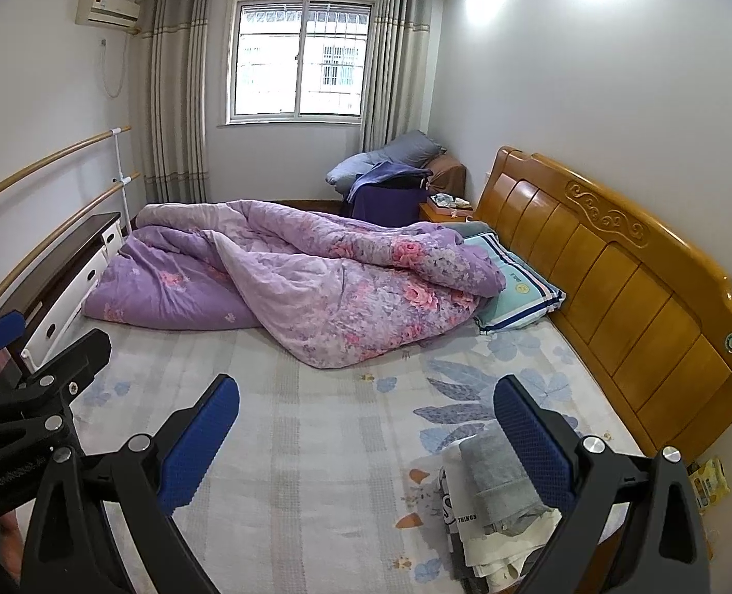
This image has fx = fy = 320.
Operator: From where this photo was taken, how far away is pixel (221, 512)? Reply in plain English.
Robot: 1.9 feet from the camera.
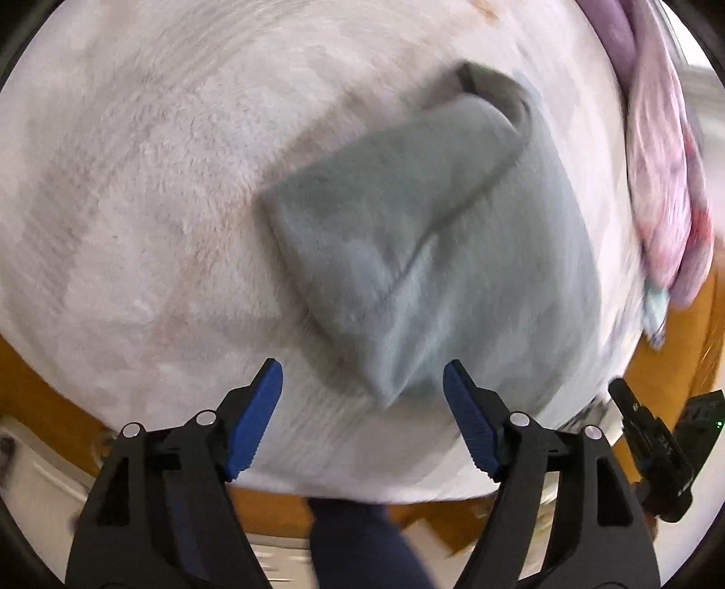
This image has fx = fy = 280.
Operator: From where this photo was taken, how far away is pixel (408, 277)? Reply in plain English.
Robot: 0.4 feet from the camera.
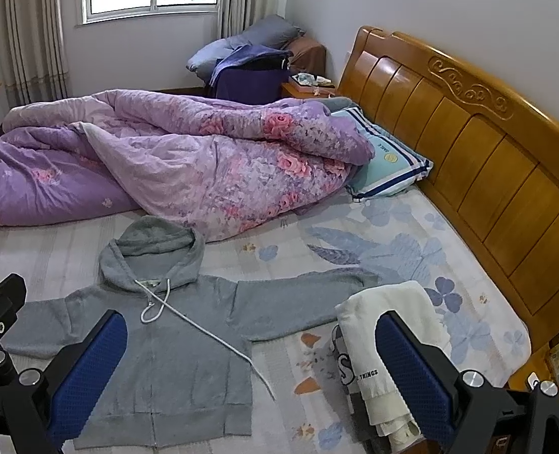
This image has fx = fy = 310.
Operator: From where this photo was taken, how far away is pixel (91, 290)? Reply in plain English.
Robot: 2.5 feet from the camera.
